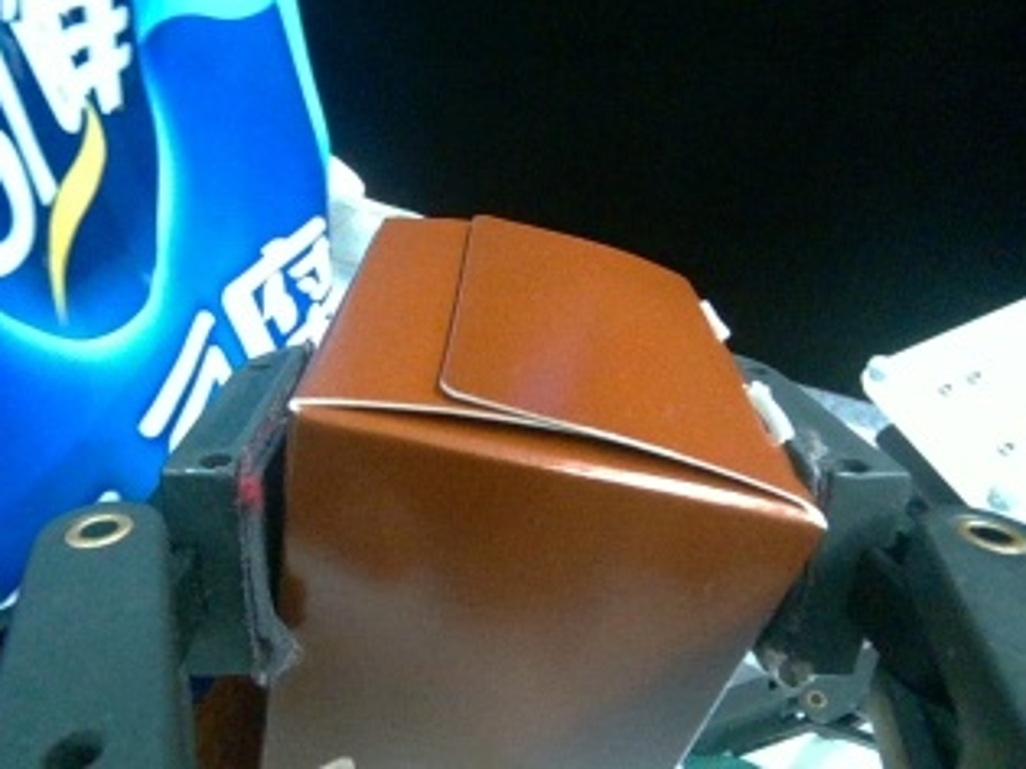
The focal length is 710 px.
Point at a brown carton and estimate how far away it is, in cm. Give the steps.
Location: (555, 522)
Edge pixels: (287, 484), (822, 528)
Span in the image = √((822 - 287)² + (528 - 484)²) = 537 px
Physical span ≈ 5.5 cm
Depth = focal length × physical span / span in the image = 710 × 5.5 / 537 = 7.3 cm
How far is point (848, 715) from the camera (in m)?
0.195
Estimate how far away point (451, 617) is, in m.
0.080
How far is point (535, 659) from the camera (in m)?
0.083
